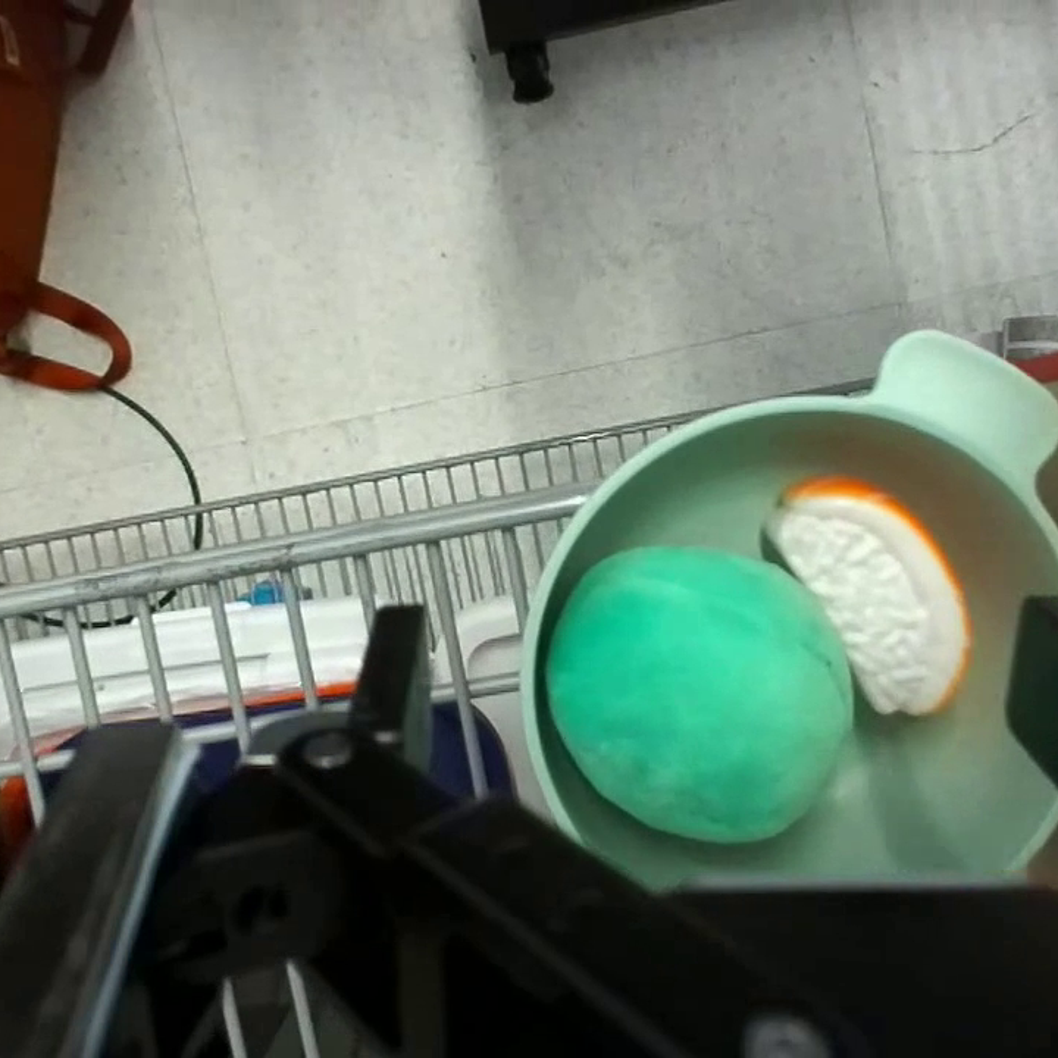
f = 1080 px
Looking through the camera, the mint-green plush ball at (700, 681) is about eight inches away.
